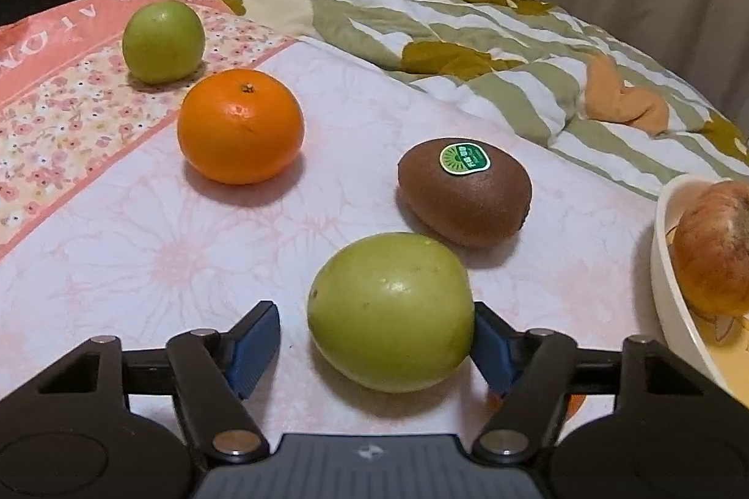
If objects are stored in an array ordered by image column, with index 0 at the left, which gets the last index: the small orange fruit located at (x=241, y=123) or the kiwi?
the kiwi

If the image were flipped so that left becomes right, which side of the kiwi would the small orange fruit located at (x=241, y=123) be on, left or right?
right

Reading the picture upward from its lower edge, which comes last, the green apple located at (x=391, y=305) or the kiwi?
the kiwi

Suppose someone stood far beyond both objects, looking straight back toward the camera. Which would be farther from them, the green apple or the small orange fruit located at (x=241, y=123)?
the green apple

